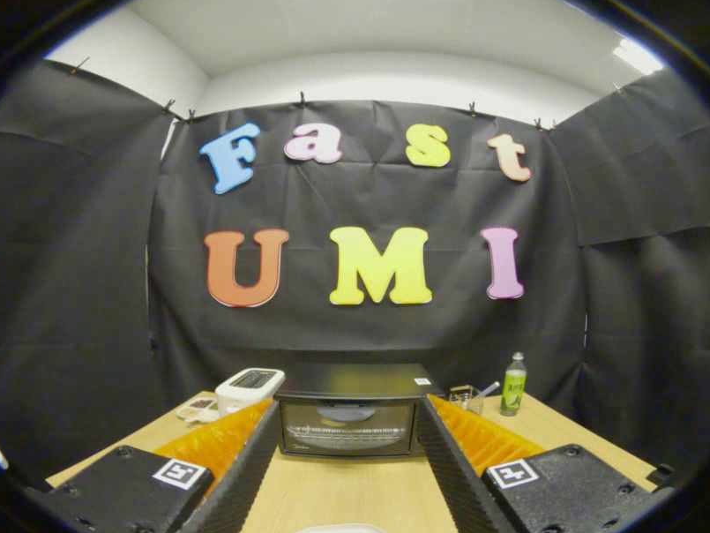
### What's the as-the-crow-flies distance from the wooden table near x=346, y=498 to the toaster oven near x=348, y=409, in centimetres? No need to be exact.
21cm

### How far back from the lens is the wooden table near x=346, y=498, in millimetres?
329mm

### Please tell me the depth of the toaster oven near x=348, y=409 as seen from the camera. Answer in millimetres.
455mm

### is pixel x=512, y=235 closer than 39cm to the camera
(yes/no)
no

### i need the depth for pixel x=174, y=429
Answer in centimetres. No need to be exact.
50cm

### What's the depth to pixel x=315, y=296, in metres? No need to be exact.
0.94m

